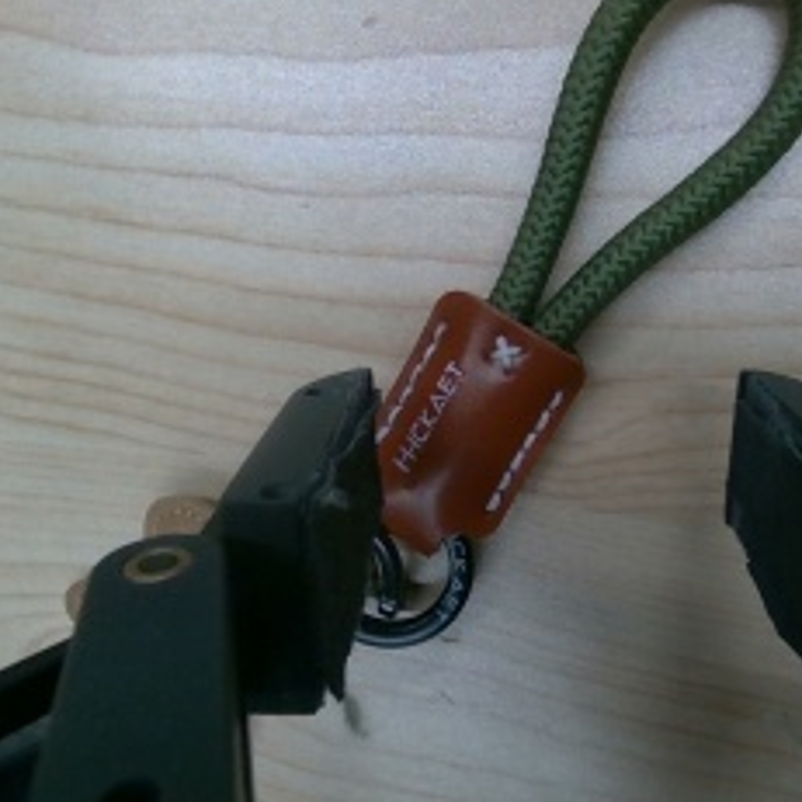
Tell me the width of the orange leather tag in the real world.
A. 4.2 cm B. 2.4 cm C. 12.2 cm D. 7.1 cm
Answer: B. 2.4 cm
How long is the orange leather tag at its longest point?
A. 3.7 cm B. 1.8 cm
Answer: A. 3.7 cm
